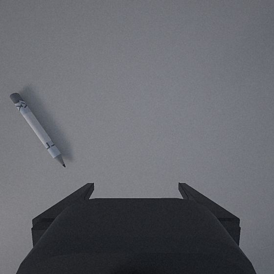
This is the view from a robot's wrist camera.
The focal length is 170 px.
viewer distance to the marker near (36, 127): 239 millimeters
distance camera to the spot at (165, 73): 237 millimeters
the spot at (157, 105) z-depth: 244 millimeters
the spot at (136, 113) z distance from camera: 246 millimeters
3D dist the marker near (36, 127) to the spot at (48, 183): 92 millimeters
